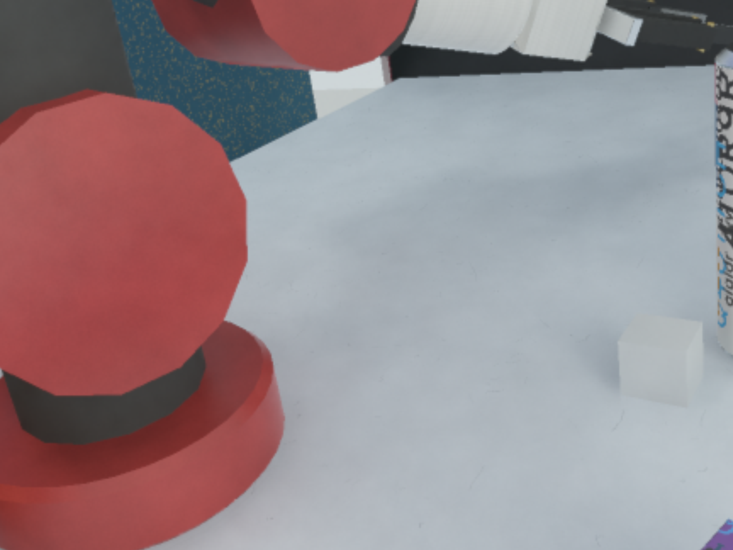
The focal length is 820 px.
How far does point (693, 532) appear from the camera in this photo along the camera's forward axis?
292 millimetres

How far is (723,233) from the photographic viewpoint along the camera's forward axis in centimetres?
35.8

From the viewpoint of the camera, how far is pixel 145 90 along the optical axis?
908 millimetres

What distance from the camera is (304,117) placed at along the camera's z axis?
1155 millimetres

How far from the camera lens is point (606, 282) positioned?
463 millimetres

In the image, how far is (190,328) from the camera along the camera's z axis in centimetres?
30.9

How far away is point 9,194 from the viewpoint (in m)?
0.255

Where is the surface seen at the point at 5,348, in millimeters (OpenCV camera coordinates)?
(-121, 25, 267)

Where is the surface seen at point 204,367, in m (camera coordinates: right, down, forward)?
(-0.072, 0.041, 0.362)

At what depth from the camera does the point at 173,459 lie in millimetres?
307

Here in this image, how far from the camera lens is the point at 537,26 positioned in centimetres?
48.7

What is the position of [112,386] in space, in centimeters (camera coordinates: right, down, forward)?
(-9.3, 4.1, 29.5)
